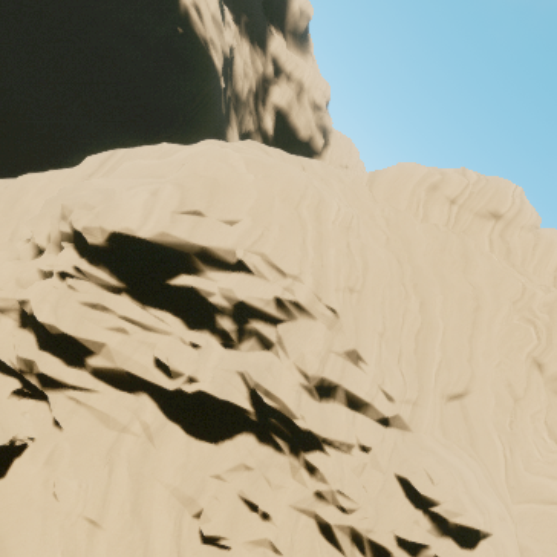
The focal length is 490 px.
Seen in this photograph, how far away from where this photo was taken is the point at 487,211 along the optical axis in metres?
30.8

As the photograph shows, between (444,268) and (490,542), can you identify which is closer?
(490,542)

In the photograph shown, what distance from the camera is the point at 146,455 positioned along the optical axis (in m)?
19.3

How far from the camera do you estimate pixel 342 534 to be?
17450 mm

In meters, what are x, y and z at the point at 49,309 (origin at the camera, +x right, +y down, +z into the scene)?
(-8.84, 1.40, 20.81)

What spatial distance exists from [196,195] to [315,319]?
22.7 ft

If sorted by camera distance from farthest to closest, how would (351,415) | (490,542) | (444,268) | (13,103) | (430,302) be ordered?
(13,103) > (444,268) > (430,302) > (351,415) > (490,542)

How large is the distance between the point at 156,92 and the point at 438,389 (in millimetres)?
51930

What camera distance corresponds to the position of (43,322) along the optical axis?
20.5m

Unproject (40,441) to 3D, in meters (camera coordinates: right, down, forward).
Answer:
(-8.91, 6.33, 19.53)

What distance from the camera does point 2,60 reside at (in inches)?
2018

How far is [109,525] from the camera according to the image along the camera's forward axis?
1743 centimetres

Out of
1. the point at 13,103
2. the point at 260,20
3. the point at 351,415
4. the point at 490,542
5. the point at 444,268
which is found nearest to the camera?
the point at 490,542

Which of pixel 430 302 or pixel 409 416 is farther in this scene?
pixel 430 302

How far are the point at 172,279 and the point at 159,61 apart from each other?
150 feet

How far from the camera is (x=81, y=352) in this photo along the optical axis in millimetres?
20551

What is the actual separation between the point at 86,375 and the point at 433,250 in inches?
713

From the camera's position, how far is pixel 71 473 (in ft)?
59.6

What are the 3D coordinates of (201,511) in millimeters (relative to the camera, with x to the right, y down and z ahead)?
(-2888, 8978, 18414)

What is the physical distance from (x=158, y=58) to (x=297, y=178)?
4247cm

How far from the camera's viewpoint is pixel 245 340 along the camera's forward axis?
1967 centimetres

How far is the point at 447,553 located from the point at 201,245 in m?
14.9

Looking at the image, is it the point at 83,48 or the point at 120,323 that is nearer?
the point at 120,323
